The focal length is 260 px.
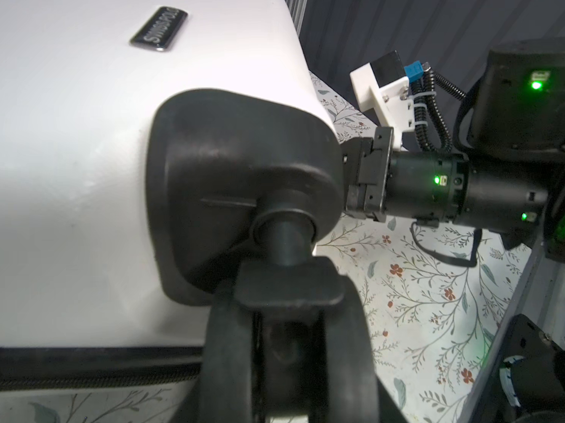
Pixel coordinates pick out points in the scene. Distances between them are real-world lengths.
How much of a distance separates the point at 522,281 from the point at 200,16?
52.5cm

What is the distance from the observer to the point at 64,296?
89mm

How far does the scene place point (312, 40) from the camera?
0.683m

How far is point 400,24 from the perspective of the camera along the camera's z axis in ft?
1.679

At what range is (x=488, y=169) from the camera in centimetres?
18.7

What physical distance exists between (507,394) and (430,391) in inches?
3.56

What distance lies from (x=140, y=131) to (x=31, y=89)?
0.131 ft

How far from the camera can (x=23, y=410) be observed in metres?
0.200

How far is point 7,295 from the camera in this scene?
3.37 inches

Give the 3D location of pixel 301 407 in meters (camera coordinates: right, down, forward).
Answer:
(0.004, 0.043, 0.060)

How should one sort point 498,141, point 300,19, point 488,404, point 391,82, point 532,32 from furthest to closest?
1. point 300,19
2. point 532,32
3. point 488,404
4. point 391,82
5. point 498,141

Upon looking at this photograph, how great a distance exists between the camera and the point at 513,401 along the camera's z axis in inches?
10.72

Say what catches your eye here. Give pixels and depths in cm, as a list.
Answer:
- spinner wheel (289, 355): 5.8 cm

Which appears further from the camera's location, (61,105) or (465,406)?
(465,406)

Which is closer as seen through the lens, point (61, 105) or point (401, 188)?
point (61, 105)

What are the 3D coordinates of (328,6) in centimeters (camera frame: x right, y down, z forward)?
(11.1, -45.9, 61.2)

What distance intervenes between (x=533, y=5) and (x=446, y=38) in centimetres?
11.6

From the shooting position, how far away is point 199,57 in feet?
0.348
